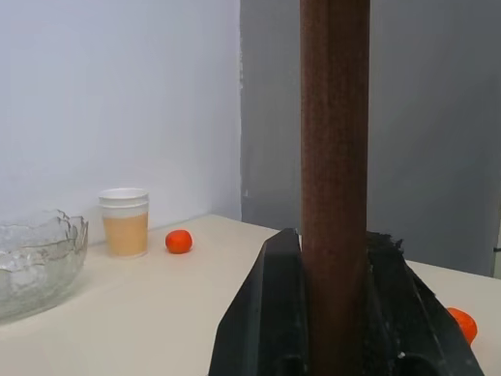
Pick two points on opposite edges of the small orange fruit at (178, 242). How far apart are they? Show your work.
Actual size ≈ 4.3 cm
Endpoints: (165, 242), (191, 242)
Size in the image = 191 - 165 = 26 px
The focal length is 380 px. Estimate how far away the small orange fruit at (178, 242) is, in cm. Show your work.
Distance = focal length * actual size / size in the image = 380 * 4.3 / 26 = 62.8 cm
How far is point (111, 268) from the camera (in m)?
0.557
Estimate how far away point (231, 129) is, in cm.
92.2
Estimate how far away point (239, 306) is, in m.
0.065
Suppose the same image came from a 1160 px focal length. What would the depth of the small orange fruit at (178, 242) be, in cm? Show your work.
Distance = focal length * actual size / size in the image = 1160 * 4.3 / 26 = 191.8 cm
